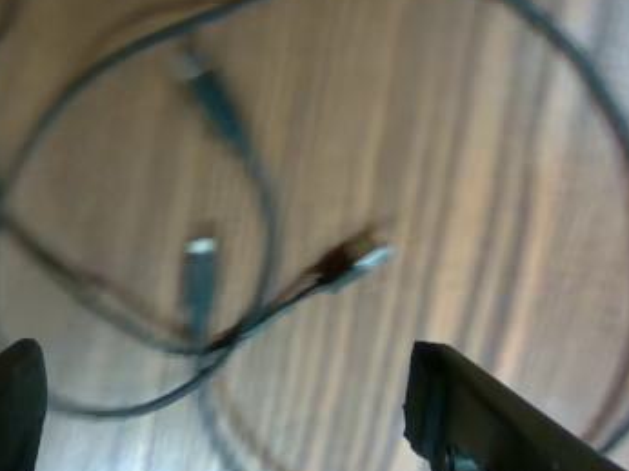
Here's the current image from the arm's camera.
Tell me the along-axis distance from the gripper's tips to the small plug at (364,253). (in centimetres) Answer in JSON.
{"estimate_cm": 12.6}
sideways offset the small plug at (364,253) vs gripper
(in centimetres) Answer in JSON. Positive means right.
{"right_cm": 5.0}
